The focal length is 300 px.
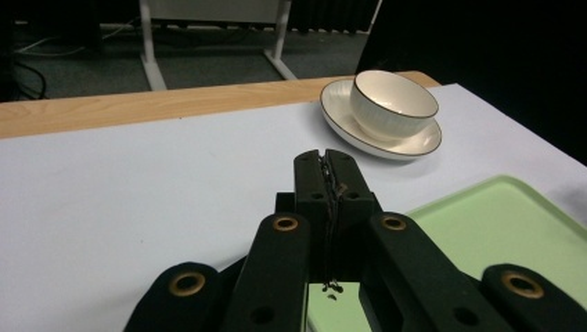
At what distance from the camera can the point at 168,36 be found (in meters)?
1.883

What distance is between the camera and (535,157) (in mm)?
504

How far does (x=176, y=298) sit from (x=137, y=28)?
220.4 cm

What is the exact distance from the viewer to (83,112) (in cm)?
37.3

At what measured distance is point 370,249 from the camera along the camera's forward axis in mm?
73

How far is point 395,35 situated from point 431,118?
4.073 ft

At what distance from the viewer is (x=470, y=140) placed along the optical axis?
497 millimetres

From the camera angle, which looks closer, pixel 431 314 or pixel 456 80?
pixel 431 314

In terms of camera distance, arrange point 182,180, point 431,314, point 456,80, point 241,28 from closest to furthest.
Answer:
point 431,314 < point 182,180 < point 456,80 < point 241,28

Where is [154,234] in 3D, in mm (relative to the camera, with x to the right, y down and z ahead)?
(-120, 59, 257)

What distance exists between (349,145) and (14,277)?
0.356m

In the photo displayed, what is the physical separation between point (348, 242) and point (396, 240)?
1.9 centimetres

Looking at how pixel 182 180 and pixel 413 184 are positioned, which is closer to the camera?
pixel 182 180

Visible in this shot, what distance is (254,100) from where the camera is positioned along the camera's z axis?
476 millimetres

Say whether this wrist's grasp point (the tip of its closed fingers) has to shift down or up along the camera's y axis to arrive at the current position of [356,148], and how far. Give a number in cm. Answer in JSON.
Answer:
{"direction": "up", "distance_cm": 3.2}

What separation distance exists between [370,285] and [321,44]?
2431 millimetres

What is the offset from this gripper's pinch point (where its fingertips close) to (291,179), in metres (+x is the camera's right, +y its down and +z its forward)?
(-0.012, 0.007, 0.227)

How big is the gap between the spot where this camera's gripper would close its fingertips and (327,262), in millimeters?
34

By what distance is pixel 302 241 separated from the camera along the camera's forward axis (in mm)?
67

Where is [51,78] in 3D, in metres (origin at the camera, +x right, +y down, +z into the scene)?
(-1.107, -0.405, 1.365)

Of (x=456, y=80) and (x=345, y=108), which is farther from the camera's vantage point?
(x=456, y=80)

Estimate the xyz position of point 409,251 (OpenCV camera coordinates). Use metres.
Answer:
(0.024, 0.018, 0.063)

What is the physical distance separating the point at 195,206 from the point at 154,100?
216 millimetres

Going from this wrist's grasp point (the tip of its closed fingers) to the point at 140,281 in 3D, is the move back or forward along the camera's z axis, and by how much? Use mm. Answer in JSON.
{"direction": "forward", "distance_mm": 113}

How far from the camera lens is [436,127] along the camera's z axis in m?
0.434

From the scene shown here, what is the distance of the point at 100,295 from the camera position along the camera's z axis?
0.214 m

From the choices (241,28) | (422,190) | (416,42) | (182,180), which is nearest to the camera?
(182,180)
